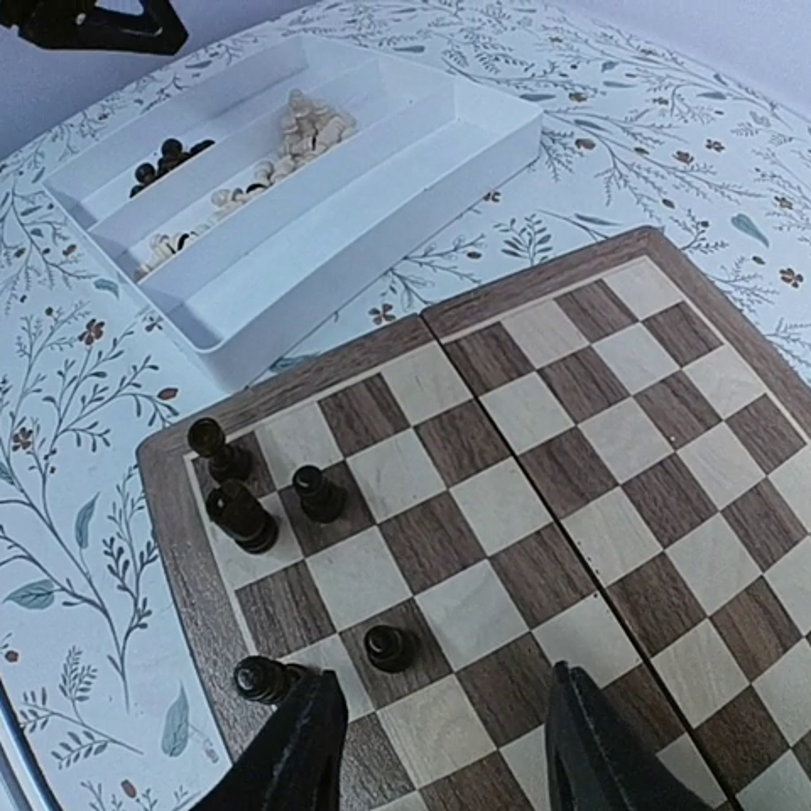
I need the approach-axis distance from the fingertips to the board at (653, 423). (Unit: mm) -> 138 millimetres
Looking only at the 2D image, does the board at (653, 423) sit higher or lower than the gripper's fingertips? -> Higher
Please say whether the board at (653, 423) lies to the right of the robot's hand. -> Yes
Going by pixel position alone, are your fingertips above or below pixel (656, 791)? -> Above
